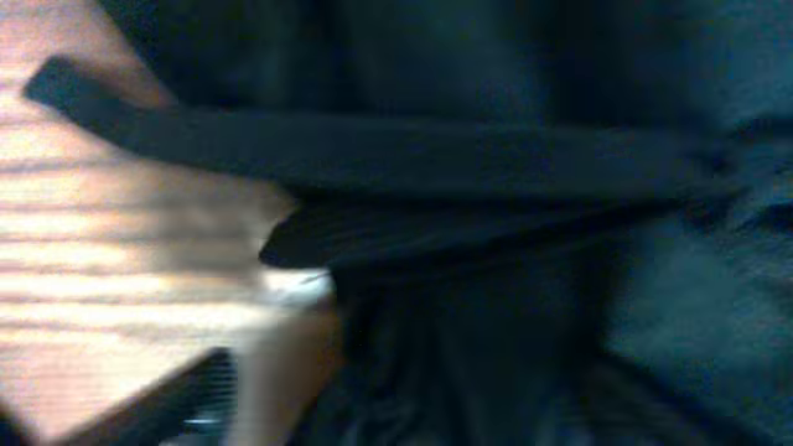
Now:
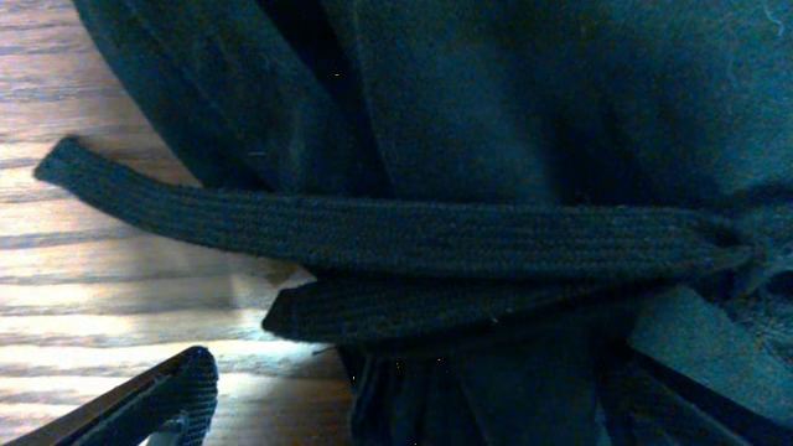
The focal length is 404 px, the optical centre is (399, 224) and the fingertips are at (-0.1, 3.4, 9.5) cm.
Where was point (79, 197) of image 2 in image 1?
[68, 118]
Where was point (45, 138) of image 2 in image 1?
[30, 56]
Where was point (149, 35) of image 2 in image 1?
out of view
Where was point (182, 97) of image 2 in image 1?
[162, 10]
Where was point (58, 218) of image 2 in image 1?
[49, 143]
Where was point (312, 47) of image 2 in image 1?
out of view
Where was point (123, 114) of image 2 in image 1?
[108, 31]
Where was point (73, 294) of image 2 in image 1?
[69, 222]
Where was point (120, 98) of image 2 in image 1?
[100, 13]
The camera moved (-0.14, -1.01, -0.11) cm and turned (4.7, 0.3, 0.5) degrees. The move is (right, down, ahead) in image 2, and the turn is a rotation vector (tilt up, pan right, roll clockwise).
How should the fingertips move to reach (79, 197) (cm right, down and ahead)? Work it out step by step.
Match in image 1: (68, 118)
Lens distortion: small
With the camera's turn undone = (68, 118) rotated by (-4.7, -0.3, -0.5) degrees = (70, 155)
Parallax in y = 155 - 197 = -42 px
Pixels from centre = 155 - 224 = -69 px
Depth = (focal length * move down - pixels from centre * move ahead) / parallax = (404 * (-1.01) - (-69) * (-0.11)) / (-42) = (-408.04 - 7.59) / (-42) = -415.63 / (-42) = 9.9 cm
Right of the camera = (x - centre x) * depth / focal length = (79 - 399) * 9.9 / 404 = -7.8 cm
Down from the camera = (y - centre y) * depth / focal length = (197 - 224) * 9.9 / 404 = -0.7 cm
From the fingertips = (right, down, depth) - fingertips = (-7.8, -0.7, 9.9) - (-0.1, 3.4, 9.5) = (-7.7, -4.1, 0.4) cm
Between the fingers? no
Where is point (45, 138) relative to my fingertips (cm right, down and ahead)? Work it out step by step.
Match in image 1: (30, 56)
Lens distortion: small
With the camera's turn undone = (30, 56) rotated by (-4.7, -0.3, -0.5) degrees = (36, 96)
Parallax in y = 96 - 138 = -42 px
Pixels from centre = 96 - 224 = -128 px
Depth = (focal length * move down - pixels from centre * move ahead) / parallax = (404 * (-1.01) - (-128) * (-0.11)) / (-42) = (-408.04 - 14.08) / (-42) = -422.12 / (-42) = 10.1 cm
Right of the camera: about -9.0 cm
Down from the camera: about -2.2 cm
From the fingertips = (right, down, depth) - fingertips = (-9.0, -2.2, 10.1) - (-0.1, 3.4, 9.5) = (-8.9, -5.6, 0.6) cm
Between the fingers? no
